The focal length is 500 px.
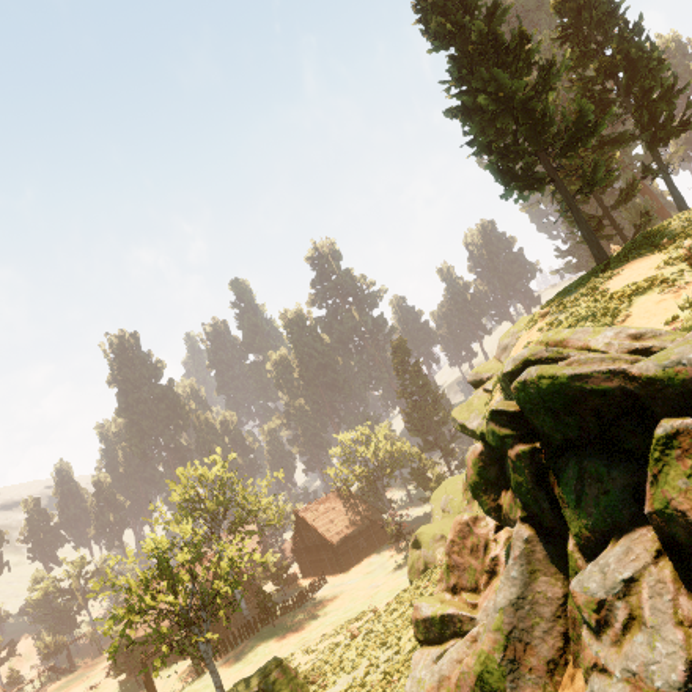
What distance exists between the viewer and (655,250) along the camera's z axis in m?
17.4

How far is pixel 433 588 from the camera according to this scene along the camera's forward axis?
70.4 feet

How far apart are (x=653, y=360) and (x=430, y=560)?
88.2 ft

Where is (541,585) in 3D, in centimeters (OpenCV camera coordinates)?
(296, 365, 749)

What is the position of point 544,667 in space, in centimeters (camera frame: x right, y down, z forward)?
(282, 458, 696)

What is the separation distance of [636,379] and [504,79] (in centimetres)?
1788

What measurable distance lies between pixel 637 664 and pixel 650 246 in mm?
16726

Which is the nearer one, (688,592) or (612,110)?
(688,592)

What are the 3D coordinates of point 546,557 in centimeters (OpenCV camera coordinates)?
(308, 328, 764)

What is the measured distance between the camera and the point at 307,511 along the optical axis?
2309 inches

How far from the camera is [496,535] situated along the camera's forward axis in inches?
502

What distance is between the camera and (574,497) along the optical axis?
21.6 ft

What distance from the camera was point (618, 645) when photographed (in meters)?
5.09

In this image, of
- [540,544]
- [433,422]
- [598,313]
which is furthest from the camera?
[433,422]

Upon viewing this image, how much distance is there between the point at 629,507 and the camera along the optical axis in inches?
231

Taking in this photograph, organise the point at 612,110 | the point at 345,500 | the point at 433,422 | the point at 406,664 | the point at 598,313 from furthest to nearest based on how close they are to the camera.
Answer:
the point at 433,422, the point at 345,500, the point at 612,110, the point at 406,664, the point at 598,313

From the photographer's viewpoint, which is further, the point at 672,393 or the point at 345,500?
the point at 345,500

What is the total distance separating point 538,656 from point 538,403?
377cm

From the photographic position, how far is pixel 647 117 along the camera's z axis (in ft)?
81.3

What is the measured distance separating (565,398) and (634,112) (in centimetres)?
2530

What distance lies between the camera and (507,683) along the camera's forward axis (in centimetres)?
703

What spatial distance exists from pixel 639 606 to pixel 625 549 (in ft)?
1.99

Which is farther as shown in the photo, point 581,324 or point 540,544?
point 581,324
